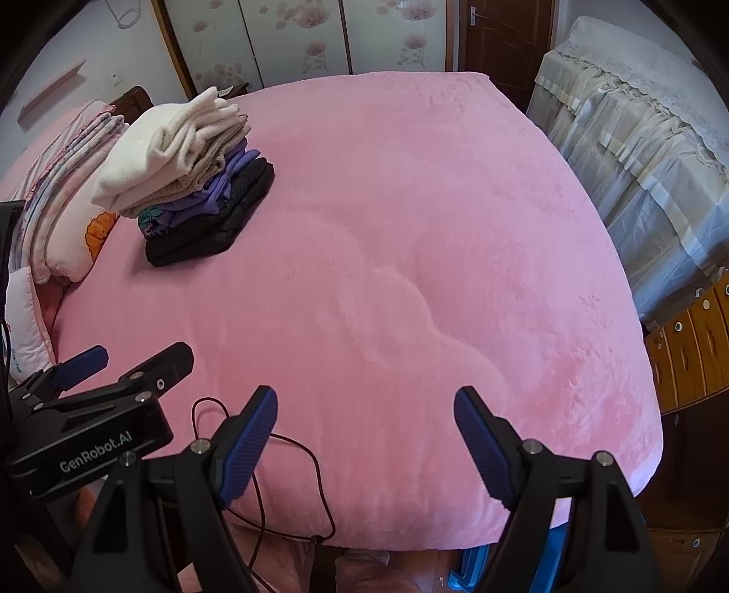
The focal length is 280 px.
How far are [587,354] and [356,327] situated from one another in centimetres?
38.6

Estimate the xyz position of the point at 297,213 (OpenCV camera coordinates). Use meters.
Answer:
(-0.133, -0.195, 0.511)

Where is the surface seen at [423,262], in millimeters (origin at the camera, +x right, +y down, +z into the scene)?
(92, -80, 428)

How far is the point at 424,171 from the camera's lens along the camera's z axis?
1.817 ft

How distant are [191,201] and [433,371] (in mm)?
506

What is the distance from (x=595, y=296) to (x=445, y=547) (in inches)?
19.64

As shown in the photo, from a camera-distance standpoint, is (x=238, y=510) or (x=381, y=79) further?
(x=381, y=79)

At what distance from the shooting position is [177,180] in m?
0.367

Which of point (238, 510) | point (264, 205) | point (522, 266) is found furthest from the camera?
point (264, 205)

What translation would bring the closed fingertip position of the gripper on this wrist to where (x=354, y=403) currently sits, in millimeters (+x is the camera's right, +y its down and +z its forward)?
(-14, 76, 209)

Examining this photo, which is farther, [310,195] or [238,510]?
[310,195]

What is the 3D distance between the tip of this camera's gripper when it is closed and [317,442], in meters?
0.232

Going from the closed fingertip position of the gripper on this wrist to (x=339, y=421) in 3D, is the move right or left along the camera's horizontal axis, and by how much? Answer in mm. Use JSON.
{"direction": "left", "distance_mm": 33}

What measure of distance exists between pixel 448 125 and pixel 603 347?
0.720 metres

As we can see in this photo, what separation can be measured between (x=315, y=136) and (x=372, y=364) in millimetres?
653

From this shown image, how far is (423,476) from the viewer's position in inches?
11.96

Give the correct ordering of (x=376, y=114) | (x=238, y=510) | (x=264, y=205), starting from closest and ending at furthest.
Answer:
(x=238, y=510) < (x=264, y=205) < (x=376, y=114)

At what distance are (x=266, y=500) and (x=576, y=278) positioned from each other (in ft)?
2.071

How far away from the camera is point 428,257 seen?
1.420ft

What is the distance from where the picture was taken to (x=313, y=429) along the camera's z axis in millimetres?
323

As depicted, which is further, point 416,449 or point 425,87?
point 425,87

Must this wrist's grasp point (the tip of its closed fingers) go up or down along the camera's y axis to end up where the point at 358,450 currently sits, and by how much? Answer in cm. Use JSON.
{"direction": "down", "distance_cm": 13.1}

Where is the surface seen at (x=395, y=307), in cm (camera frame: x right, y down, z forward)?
(4.3, -0.9, 39.9)

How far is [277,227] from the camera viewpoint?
1.634ft

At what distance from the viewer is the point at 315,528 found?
0.276 meters

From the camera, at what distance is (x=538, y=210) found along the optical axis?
490mm

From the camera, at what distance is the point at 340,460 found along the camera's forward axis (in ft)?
1.004
